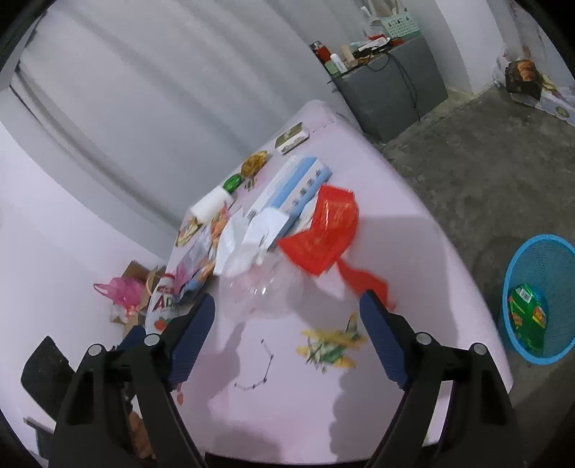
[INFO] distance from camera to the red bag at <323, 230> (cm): 24
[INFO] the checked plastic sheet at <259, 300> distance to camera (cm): no checked plastic sheet visible
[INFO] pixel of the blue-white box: <298, 187>
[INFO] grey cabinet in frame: yes
